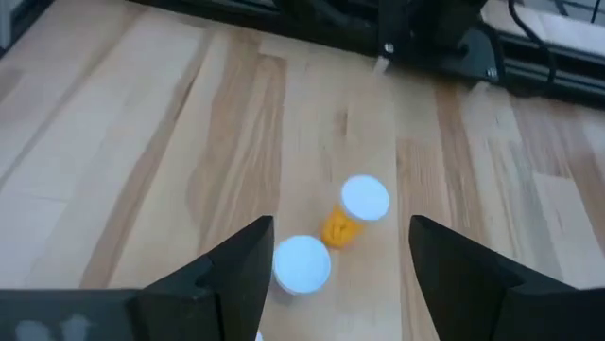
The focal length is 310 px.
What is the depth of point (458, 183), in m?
0.254
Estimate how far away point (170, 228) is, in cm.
19.5
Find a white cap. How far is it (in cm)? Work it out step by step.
Location: (301, 256)
Edges: (302, 236), (302, 293)
Size in the image = 293 − 236 = 57 px
Physical size ≈ 2.5 cm
Distance from the camera = focal length × physical size / size in the image = 310 × 2.5 / 57 = 13.6 cm
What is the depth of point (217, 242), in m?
0.197
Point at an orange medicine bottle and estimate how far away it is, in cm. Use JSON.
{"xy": [362, 207], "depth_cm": 15.9}
